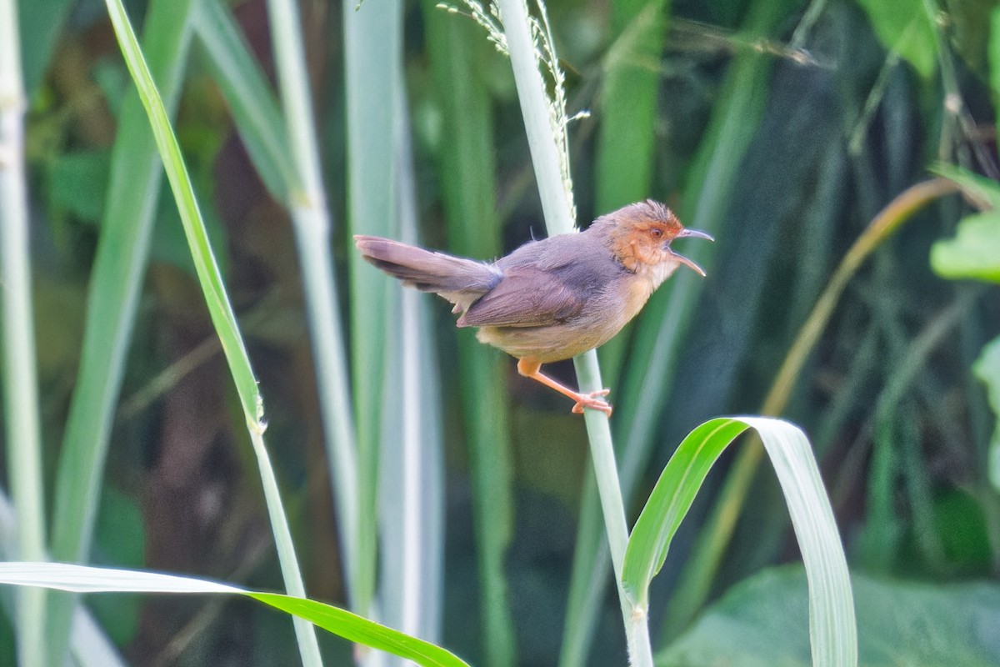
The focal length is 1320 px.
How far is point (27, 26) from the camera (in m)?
0.45
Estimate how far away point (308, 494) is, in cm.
51.8
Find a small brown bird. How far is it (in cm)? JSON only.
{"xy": [552, 287], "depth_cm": 40.4}
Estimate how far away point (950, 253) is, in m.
0.39
